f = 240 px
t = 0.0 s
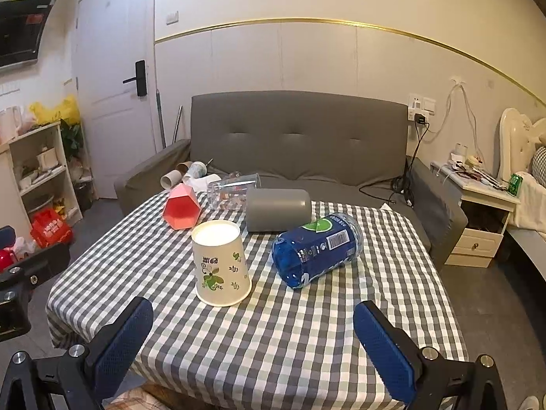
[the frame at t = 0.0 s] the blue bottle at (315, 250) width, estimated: 0.063 m
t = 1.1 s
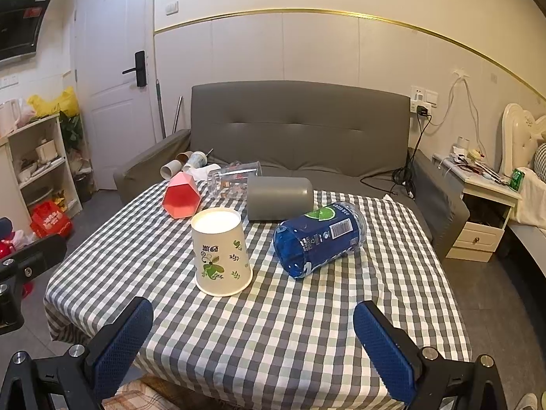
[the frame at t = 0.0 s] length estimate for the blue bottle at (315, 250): 0.121 m
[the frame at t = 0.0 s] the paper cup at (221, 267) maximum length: 0.100 m
